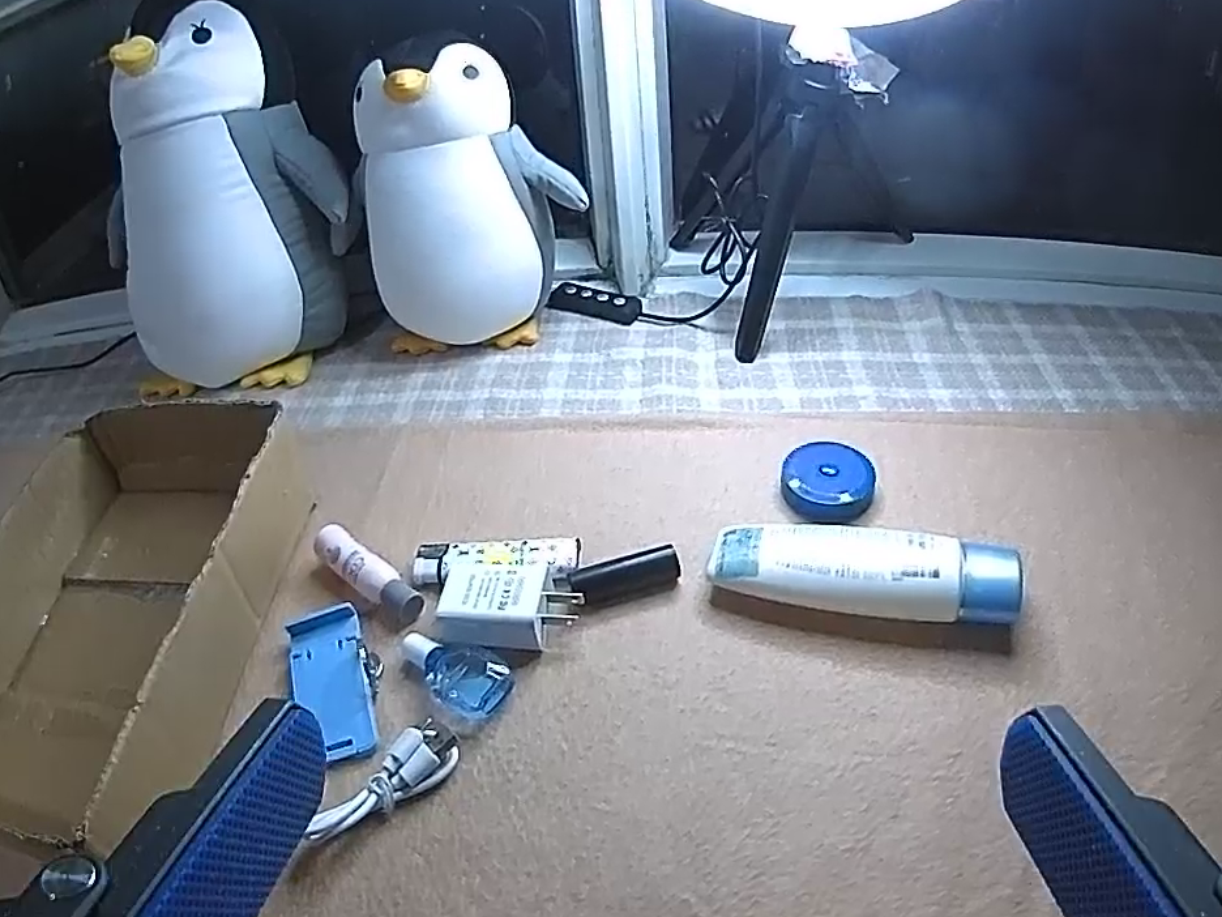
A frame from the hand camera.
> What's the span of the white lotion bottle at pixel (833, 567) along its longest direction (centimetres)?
14
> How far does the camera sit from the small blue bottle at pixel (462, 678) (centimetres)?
33
